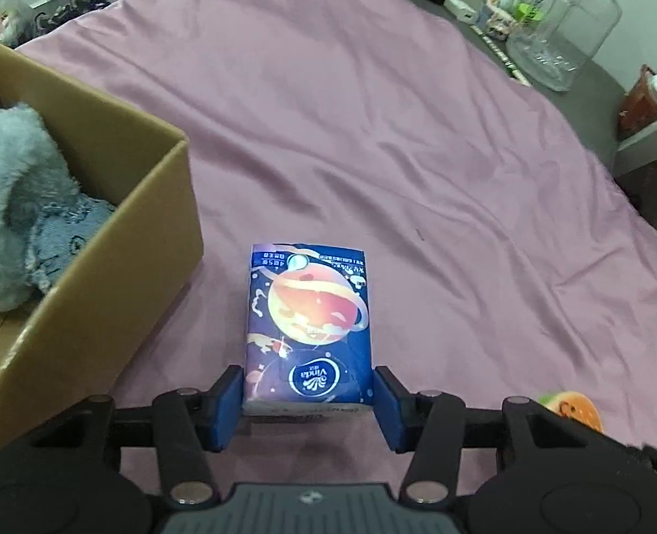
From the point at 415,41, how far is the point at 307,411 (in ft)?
1.11

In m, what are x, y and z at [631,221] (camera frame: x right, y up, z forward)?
(0.292, 0.045, 0.305)

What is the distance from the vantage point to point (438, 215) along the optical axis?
0.24 m

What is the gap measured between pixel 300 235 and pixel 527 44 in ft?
1.52

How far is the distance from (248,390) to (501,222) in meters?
0.21

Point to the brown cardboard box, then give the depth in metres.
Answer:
[108,274], 0.111 metres

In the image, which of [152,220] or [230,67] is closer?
[152,220]

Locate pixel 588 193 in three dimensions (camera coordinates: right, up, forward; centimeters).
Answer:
(23.1, 6.6, 29.9)

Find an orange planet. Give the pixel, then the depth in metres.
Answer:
[308, 328], 0.145 metres

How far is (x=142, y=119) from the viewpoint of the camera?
0.12 metres

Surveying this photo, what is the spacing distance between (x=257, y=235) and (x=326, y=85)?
137 millimetres

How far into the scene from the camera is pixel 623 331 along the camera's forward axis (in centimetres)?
24.8

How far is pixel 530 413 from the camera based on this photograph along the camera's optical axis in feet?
0.28

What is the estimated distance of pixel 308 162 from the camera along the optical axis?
0.23 meters

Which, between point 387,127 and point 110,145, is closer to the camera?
point 110,145

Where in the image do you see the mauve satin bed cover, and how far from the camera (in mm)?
(368,134), 264 mm

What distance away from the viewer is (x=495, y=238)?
252mm

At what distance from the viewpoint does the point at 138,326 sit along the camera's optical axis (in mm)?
146

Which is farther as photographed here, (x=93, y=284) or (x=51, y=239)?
(x=51, y=239)

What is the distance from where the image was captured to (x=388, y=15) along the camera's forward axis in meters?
0.34
